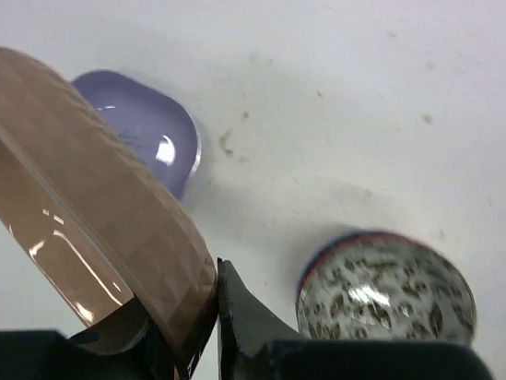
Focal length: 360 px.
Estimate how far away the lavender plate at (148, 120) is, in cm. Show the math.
Real size ≈ 12.0 cm
Edge pixels: (104, 70), (194, 170)
Size in pixels = √((194 - 104)² + (170 - 70)²) = 135 px
Depth = focal length · real size / size in pixels = 360 · 12.0 / 135 = 32.0 cm
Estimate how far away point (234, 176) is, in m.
0.34
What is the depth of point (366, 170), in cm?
32.7
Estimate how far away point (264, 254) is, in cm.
34.2
